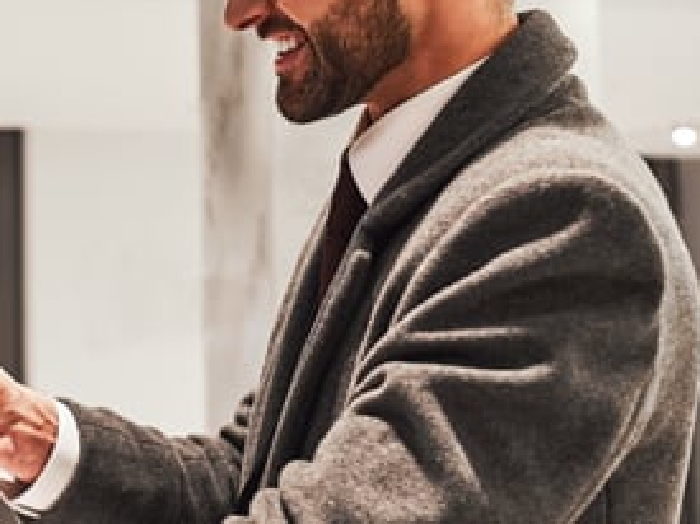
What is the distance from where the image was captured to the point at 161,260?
21.8 ft

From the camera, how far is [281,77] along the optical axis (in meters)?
1.34

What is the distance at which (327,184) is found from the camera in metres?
3.22

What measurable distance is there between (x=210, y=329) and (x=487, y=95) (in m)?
2.46

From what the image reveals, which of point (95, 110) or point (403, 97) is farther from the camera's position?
point (95, 110)

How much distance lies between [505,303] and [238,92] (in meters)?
2.52

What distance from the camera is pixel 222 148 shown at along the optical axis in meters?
3.54

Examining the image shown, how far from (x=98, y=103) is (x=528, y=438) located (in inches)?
211

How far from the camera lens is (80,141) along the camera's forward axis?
670cm

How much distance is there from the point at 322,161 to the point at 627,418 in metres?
2.28

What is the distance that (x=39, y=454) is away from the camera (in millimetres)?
1316

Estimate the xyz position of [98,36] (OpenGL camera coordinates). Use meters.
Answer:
(-0.79, 0.71, -5.09)

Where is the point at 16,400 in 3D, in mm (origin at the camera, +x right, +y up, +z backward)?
(-272, -114, -1322)

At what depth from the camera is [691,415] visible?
43.4 inches

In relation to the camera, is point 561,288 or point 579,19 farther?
point 579,19

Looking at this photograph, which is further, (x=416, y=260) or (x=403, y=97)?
(x=403, y=97)

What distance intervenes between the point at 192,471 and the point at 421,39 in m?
0.40

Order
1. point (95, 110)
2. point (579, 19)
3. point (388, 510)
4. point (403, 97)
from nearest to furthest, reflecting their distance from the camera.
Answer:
point (388, 510), point (403, 97), point (579, 19), point (95, 110)

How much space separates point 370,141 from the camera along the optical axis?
1280 mm

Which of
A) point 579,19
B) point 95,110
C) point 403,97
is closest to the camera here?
point 403,97

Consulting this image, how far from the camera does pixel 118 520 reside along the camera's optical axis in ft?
4.29

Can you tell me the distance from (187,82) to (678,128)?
6.84ft

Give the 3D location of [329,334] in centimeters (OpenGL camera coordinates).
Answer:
(-1, -5, -115)
